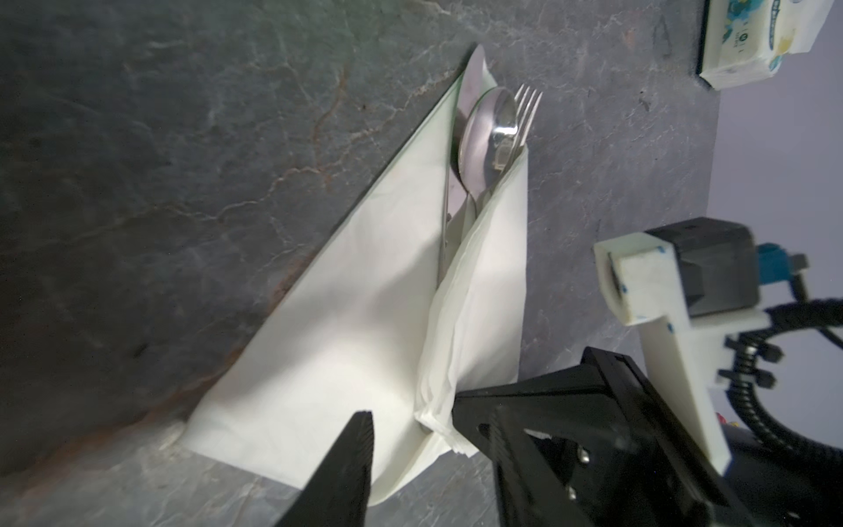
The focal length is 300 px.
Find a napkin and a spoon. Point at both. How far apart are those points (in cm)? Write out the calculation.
Napkin: at (370, 339), depth ~ 13.3 cm
Spoon: at (487, 145), depth ~ 14.8 cm
Difference across the image ~ 10.3 cm
Depth difference = 14.8 - 13.3 = 1.5 cm
Distance = sqrt(difference across the image**2 + depth difference**2) = sqrt(10.3**2 + 1.5**2) = 10.4 cm
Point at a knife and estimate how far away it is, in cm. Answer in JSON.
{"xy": [461, 214], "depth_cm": 15.5}
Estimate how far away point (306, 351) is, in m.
0.118
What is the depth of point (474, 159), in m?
0.148
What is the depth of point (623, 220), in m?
0.278
